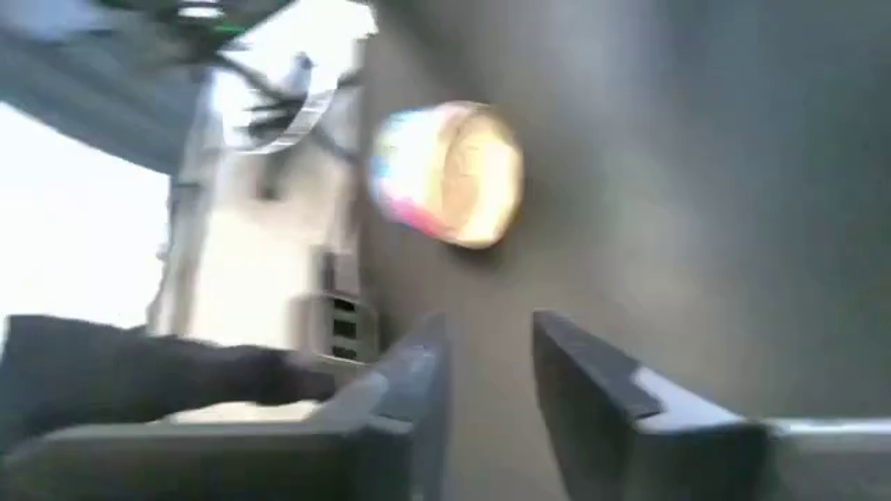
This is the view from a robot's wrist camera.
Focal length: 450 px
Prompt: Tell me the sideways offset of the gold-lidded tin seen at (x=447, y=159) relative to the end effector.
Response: 1.5 centimetres to the left

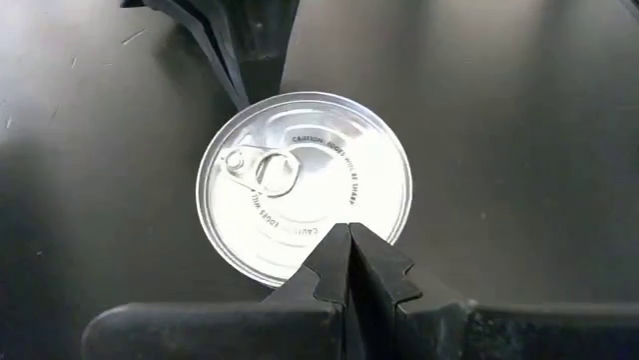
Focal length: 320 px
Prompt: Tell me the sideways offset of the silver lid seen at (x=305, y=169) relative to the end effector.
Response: 1.7 centimetres to the left

